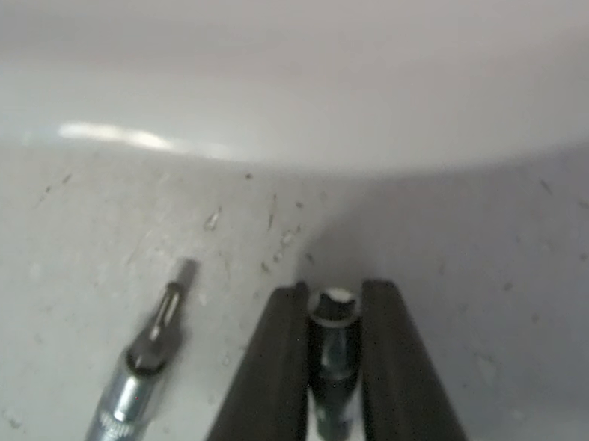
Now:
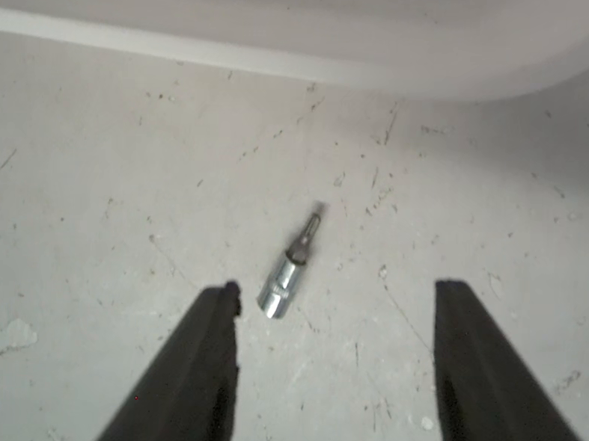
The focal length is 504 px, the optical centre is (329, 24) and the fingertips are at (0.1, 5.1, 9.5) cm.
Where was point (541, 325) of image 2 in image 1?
[563, 428]
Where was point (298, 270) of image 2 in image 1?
[146, 385]
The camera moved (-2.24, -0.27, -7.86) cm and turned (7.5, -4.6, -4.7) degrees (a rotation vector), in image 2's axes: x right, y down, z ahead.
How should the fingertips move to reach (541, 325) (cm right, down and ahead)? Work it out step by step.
In image 1: (563, 428)
Lens distortion: small
Corrected for the turn = (563, 428) rotated by (-7.5, 4.6, 4.7) degrees = (606, 596)
Parallax in y = 596 - 325 = 271 px
Pixels from centre = 596 - 24 = 572 px
Depth = (focal length · move down - pixels from centre · move ahead) / parallax = (504 · (-0.27) - 572 · (-7.86)) / 271 = (-136.08 - (-4495.92)) / 271 = 4359.84 / 271 = 16.1 cm
Right of the camera ≈ 6.8 cm
Down from the camera ≈ 9.0 cm
Offset = (right, down, depth) - fingertips = (6.8, 9.0, 16.1) - (0.1, 5.1, 9.5) = (6.7, 3.9, 6.6) cm
Between the fingers? no
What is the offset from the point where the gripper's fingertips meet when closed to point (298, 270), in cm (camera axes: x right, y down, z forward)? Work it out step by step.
In image 1: (146, 385)
Lens distortion: small
Corrected for the turn = (146, 385) rotated by (-7.5, 4.6, 4.7) degrees = (140, 466)
Parallax in y = 466 - 270 = 196 px
Pixels from centre = 466 - 24 = 442 px
Depth = (focal length · move down - pixels from centre · move ahead) / parallax = (504 · (-0.27) - 442 · (-7.86)) / 196 = (-136.08 - (-3474.12)) / 196 = 3338.04 / 196 = 17.0 cm
Right of the camera ≈ -1.1 cm
Down from the camera ≈ 7.7 cm
Offset = (right, down, depth) - fingertips = (-1.1, 7.7, 17.0) - (0.1, 5.1, 9.5) = (-1.2, 2.6, 7.5) cm
Between the fingers? no
